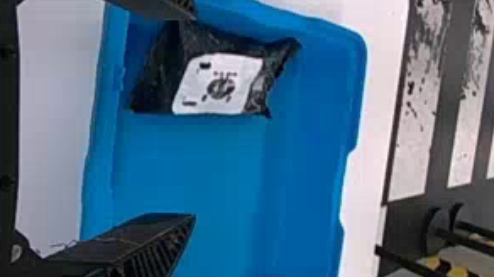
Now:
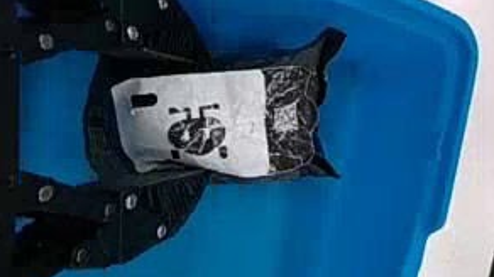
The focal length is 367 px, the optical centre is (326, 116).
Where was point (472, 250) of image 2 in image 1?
[370, 175]
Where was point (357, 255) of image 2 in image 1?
[307, 173]
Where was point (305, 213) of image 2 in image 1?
[272, 154]
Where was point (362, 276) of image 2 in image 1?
[312, 184]
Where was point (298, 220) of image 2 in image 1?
[268, 158]
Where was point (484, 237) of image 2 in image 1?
[377, 166]
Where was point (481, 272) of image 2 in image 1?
[377, 189]
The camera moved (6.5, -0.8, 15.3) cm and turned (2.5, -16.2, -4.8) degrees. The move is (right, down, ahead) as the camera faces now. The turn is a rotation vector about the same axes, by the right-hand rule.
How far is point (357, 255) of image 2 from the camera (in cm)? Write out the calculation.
In image 1: (307, 173)
Lens distortion: small
Without the rotation = (307, 173) rotated by (-2.5, 16.2, 4.8) degrees = (407, 194)
Disparity in y = 194 - 255 = -61 px
Pixels from centre = 194 - 116 = 78 px
Depth = (focal length * move down - pixels from centre * move ahead) / disparity = (367 * (-0.8) - 78 * 15.3) / (-61) = (-293.6 - 1193.4) / (-61) = -1487 / (-61) = 24.4 cm
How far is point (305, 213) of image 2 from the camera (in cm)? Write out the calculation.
In image 1: (272, 154)
Lens distortion: small
Without the rotation = (272, 154) rotated by (-2.5, 16.2, 4.8) degrees = (373, 170)
Disparity in x = 373 - 305 = 68 px
Pixels from centre = 373 - 326 = 47 px
Depth = (focal length * move right - pixels from centre * move ahead) / disparity = (367 * 6.5 - 47 * 15.3) / 68 = (2385.5 - 719.1) / 68 = 1666.4 / 68 = 24.5 cm
